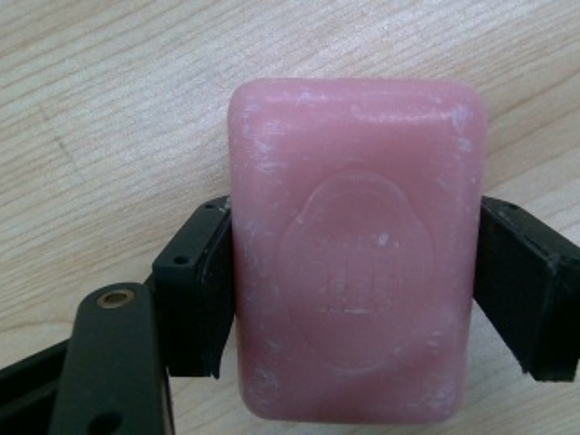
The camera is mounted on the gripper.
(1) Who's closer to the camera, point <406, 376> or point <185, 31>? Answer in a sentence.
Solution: Point <406, 376> is closer to the camera.
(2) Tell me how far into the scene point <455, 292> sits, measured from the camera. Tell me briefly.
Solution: 77 mm or so.
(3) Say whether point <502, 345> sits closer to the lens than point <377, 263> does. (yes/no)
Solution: No
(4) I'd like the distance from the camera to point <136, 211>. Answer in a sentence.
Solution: I'd say 116 mm.
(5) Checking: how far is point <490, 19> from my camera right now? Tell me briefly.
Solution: Maybe 95 mm.
